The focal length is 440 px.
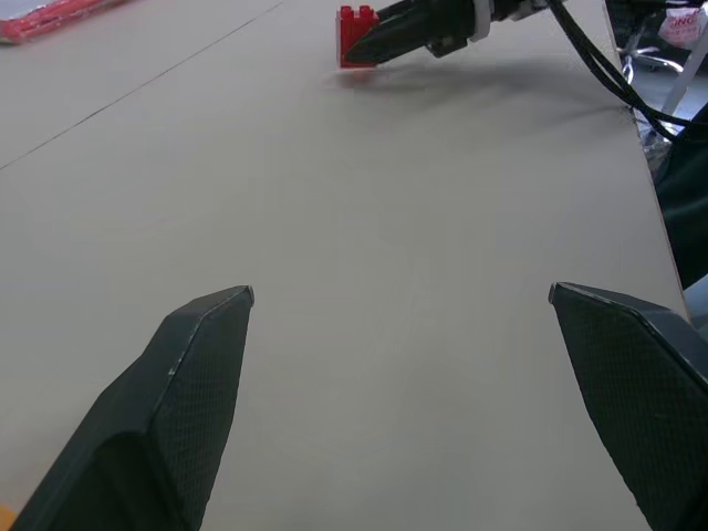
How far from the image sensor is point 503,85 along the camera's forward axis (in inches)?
13.07

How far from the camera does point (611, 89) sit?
309 millimetres

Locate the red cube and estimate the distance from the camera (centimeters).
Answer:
(357, 24), 31.6 centimeters

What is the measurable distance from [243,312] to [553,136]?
259 mm

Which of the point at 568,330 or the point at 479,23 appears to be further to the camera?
the point at 479,23

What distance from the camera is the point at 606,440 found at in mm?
79

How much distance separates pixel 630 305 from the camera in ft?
0.255

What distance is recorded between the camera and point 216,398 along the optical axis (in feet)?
0.246

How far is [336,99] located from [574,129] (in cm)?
16.8

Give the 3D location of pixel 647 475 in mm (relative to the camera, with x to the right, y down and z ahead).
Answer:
(47, 33, 68)

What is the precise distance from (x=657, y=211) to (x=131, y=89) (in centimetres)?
39.4

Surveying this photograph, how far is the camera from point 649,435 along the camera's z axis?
68 mm

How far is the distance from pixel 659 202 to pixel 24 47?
0.602 m

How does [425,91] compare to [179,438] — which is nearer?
[179,438]

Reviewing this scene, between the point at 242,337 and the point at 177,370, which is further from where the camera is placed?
the point at 242,337

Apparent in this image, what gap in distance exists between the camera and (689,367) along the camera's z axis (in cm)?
6.2

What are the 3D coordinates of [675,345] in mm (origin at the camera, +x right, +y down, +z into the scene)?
(49, 12, 66)

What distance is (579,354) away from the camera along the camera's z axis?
3.54 inches
